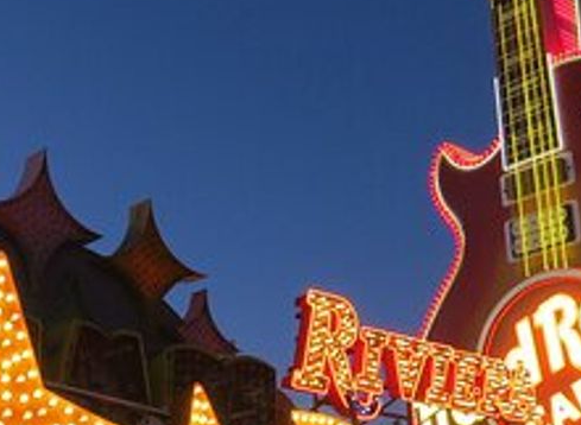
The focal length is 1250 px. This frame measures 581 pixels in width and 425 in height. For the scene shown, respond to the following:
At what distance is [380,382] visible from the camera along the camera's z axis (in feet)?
50.7

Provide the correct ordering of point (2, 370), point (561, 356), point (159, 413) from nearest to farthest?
point (2, 370) < point (159, 413) < point (561, 356)

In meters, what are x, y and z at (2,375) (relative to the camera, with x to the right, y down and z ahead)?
(-2.23, 1.26, 9.47)

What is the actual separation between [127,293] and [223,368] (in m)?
2.39

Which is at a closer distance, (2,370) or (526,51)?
(2,370)

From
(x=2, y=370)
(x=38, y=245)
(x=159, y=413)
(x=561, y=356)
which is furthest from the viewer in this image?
(x=561, y=356)

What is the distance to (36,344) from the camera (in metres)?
14.8

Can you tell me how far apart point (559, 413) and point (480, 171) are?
20.8ft

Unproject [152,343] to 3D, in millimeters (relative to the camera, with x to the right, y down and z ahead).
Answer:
(-2128, 2028, 19107)

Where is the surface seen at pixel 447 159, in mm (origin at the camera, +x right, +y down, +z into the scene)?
(3772, -1251, 31064)

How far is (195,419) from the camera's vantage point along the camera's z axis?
36.6ft

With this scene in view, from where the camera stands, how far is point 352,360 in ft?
50.5

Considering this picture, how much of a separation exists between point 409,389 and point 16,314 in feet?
24.0

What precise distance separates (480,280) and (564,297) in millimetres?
2311

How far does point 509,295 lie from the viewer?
1114 inches

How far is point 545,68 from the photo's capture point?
2933 cm

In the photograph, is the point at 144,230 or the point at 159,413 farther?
the point at 144,230

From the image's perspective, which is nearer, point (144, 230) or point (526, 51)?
point (144, 230)

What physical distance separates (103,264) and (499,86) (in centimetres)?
1449

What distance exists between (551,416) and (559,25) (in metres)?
9.72

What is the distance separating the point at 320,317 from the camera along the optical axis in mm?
14946

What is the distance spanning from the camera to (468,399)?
56.0ft

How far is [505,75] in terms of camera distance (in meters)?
30.6
